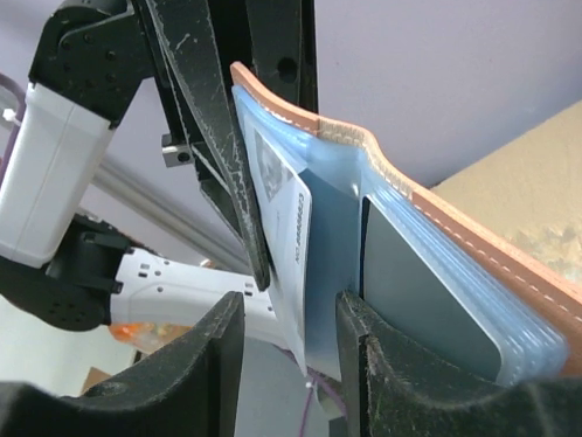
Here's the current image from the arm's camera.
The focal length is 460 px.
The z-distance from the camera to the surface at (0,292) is 39.3 centimeters.
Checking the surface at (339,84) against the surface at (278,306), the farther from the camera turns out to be the surface at (339,84).
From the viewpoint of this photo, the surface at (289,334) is 17.3 centimeters away.
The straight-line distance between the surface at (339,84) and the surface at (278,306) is 48.9 centimeters.
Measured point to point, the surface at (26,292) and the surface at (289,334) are 32.0 centimeters apart.
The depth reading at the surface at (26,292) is 39.4 centimeters.
